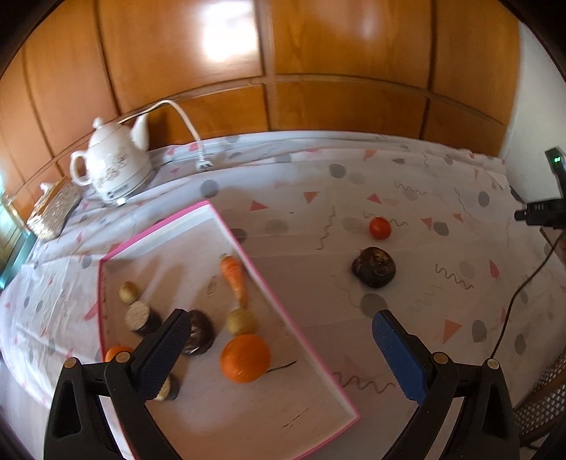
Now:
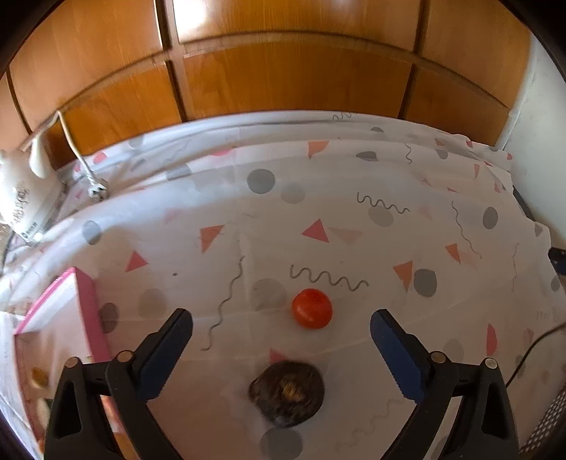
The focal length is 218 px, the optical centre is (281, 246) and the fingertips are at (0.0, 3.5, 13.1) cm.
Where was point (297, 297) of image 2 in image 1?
[372, 221]
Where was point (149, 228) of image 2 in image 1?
[262, 189]
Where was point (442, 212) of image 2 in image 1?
[449, 195]
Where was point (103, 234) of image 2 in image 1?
[220, 190]
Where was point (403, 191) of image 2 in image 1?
[423, 182]
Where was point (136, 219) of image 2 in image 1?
[251, 183]
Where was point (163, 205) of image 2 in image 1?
[272, 177]
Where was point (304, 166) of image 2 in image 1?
[362, 164]
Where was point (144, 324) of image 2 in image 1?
[271, 237]
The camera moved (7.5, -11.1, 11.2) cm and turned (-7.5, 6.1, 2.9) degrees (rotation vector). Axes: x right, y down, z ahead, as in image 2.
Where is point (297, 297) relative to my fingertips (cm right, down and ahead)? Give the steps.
In image 1: (372, 221)
Lens distortion: small
Without the rotation = (372, 221) rotated by (7.5, -6.1, -2.9) degrees = (346, 189)
Parallax in y = 189 − 297 = -108 px
Pixels from centre = 189 − 246 = -57 px
Depth = (focal length × move down − pixels from centre × move ahead) / parallax = (218 × (-11.1) − (-57) × 11.2) / (-108) = (-2419.8 − (-638.4)) / (-108) = -1781.4 / (-108) = 16.5 cm
Right of the camera = (x − centre x) × depth / focal length = (297 − 281) × 16.5 / 218 = 1.2 cm
Down from the camera = (y − centre y) × depth / focal length = (297 − 246) × 16.5 / 218 = 3.9 cm
From the fingertips = (right, down, depth) − fingertips = (1.2, 3.9, 16.5) − (0.0, 3.5, 13.1) = (1.2, 0.4, 3.4) cm
Is that point where the fingertips would close? no
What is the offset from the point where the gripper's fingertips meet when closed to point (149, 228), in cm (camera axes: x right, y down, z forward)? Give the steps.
In image 1: (262, 189)
Lens distortion: too large to triangulate
Depth ≈ 20.7 cm
Right of the camera ≈ -14.5 cm
Down from the camera ≈ -2.0 cm
From the fingertips = (right, down, depth) − fingertips = (-14.5, -2.0, 20.7) − (0.0, 3.5, 13.1) = (-14.5, -5.5, 7.6) cm
Is that point where the fingertips would close? no
